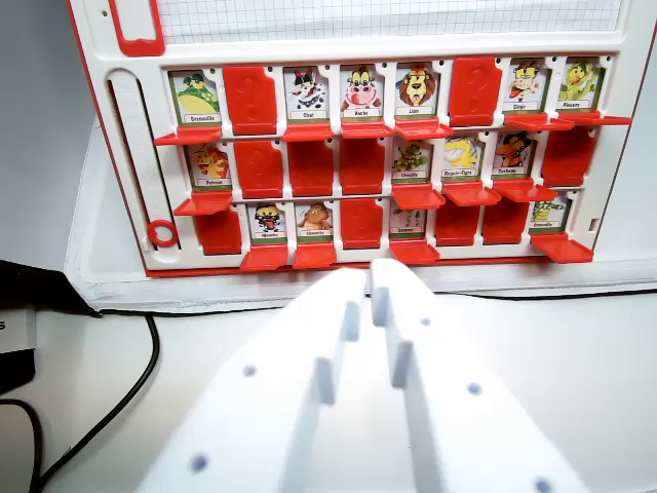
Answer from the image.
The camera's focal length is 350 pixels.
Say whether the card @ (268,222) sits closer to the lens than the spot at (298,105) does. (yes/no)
No
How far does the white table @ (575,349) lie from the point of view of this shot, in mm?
Roughly 247 millimeters
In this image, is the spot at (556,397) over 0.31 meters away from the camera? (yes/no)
No
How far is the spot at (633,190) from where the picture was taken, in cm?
Roughly 26.6 centimeters
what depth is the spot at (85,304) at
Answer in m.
Roughly 0.249 meters
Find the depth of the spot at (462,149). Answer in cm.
Roughly 22.3 centimeters
